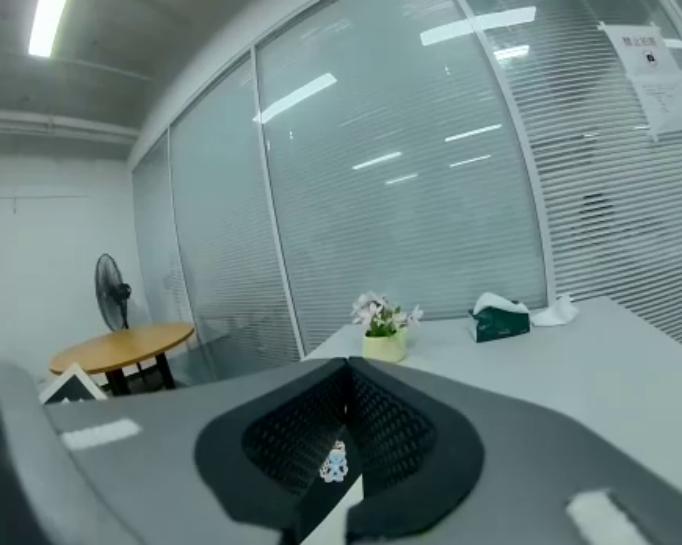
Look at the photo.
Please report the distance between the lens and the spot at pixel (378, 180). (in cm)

84.3

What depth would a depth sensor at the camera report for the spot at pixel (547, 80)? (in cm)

47.4

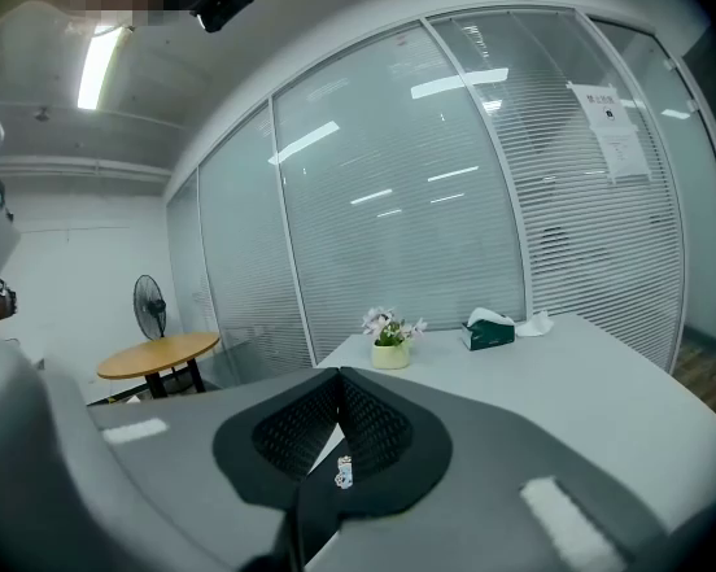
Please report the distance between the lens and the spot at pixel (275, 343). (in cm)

122.9

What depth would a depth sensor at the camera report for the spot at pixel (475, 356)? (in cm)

54.6

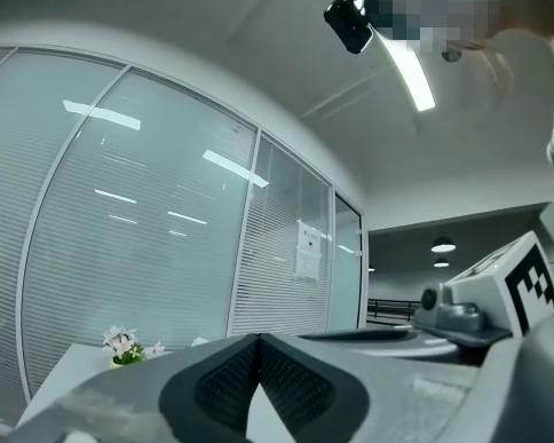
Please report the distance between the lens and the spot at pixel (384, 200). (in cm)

251.3

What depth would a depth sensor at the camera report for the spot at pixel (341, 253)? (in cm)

193.1

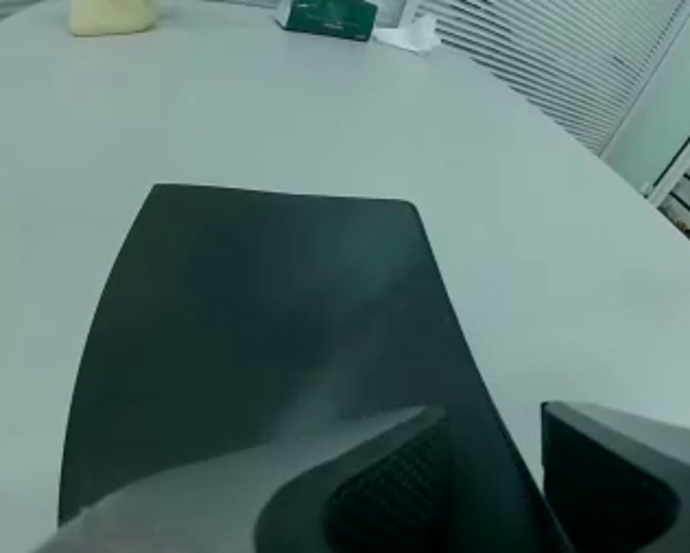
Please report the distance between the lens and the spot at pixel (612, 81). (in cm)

79.4

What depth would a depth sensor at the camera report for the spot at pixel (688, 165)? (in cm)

118.1

